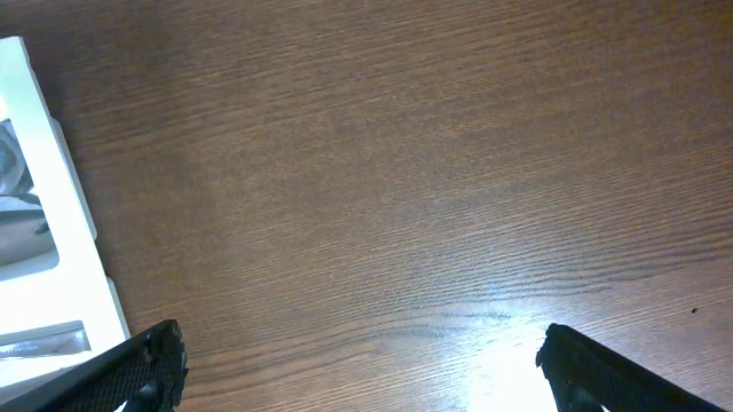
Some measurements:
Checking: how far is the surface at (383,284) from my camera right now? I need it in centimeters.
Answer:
It's 25.9 cm away.
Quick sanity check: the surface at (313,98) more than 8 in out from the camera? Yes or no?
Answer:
yes
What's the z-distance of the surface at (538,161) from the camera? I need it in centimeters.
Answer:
25.6 cm or so.
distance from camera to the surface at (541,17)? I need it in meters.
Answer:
Estimated at 0.249 m.
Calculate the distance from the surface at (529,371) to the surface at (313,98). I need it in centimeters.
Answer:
Around 24.6 cm.
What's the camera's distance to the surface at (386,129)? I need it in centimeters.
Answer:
It's about 25.1 cm away.
